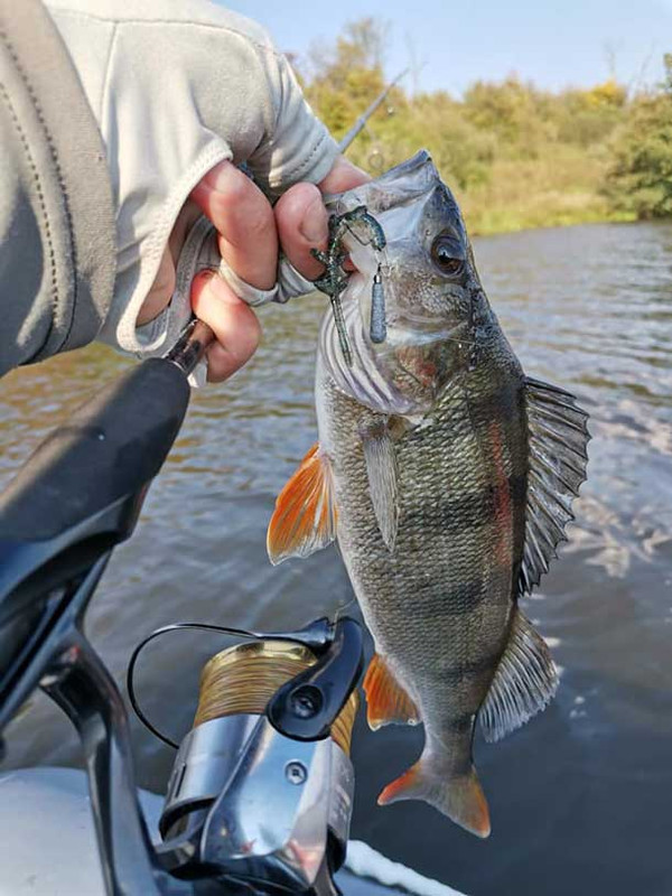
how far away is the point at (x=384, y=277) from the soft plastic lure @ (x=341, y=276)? 0.017 m
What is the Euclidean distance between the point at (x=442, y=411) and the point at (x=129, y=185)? 0.153 m
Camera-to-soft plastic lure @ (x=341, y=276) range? 0.474 m
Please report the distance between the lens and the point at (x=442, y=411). 0.482 m
